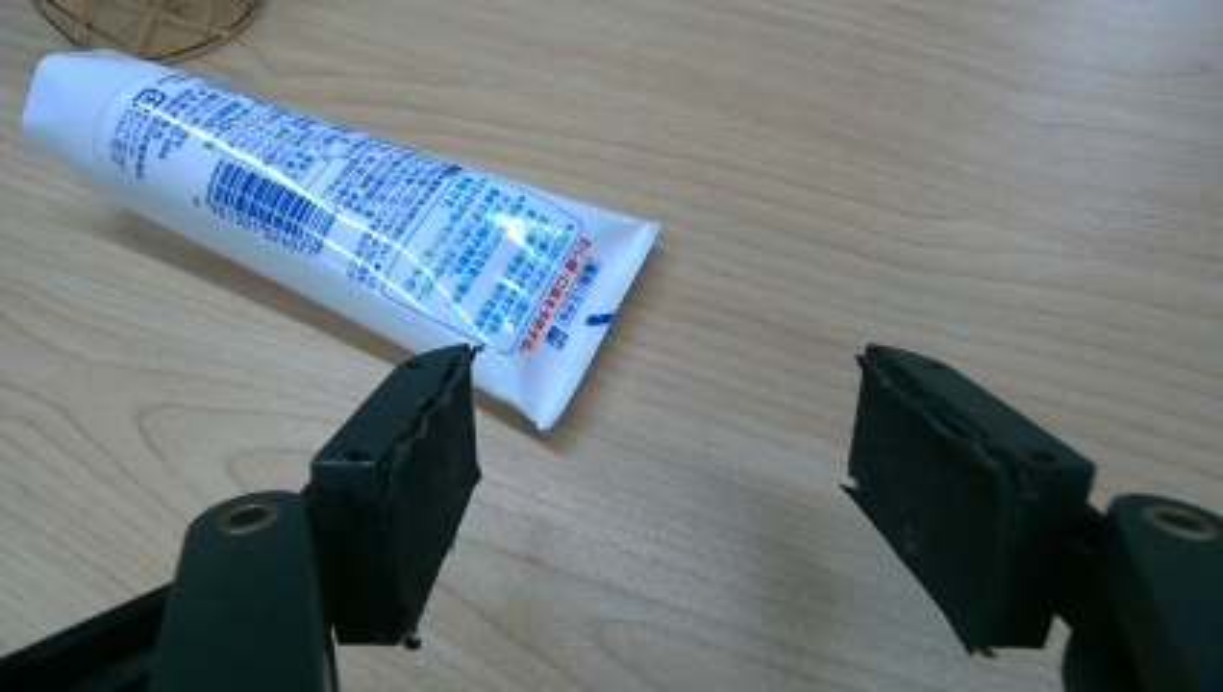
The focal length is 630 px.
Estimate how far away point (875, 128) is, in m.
0.188
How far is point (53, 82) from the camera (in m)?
0.151
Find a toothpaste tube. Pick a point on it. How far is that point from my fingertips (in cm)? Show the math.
Where the fingertips would meet: at (660, 382), depth ≈ 11.2 cm
Toothpaste tube: at (451, 255), depth ≈ 14.0 cm
Forward = object depth − fingertip depth = 14.0 − 11.2 = 2.8 cm
Right of the fingertips ≈ -4.4 cm
Down from the fingertips ≈ -2.7 cm
Total distance = √(forward² + right² + down²) = √(2.8² + (-4.4)² + (-2.7)²) = 5.9 cm
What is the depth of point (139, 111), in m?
0.146
